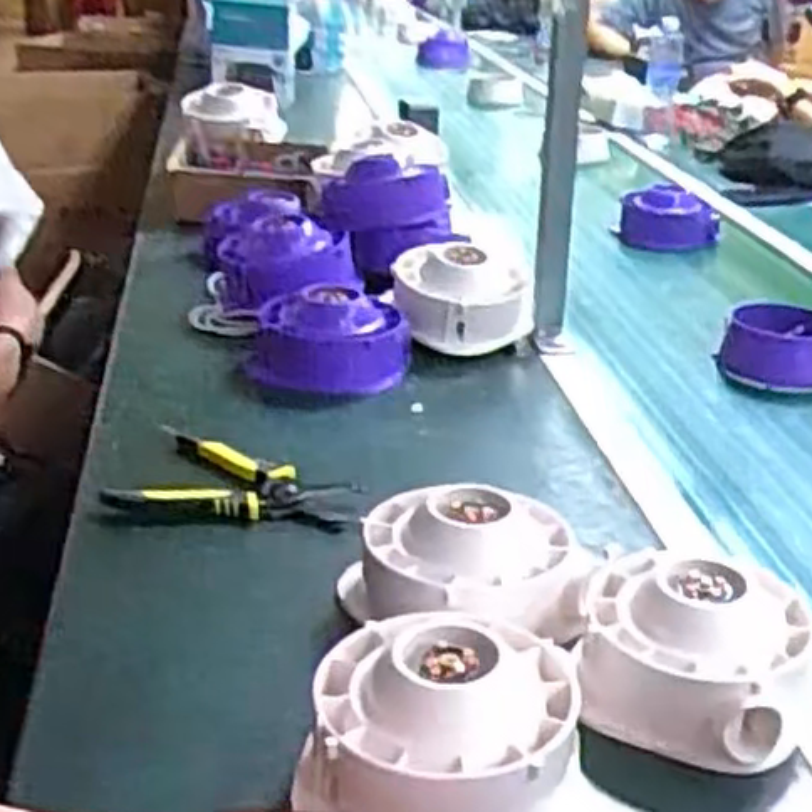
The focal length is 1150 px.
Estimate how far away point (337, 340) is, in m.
0.986
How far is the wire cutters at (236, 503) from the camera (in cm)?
81.7
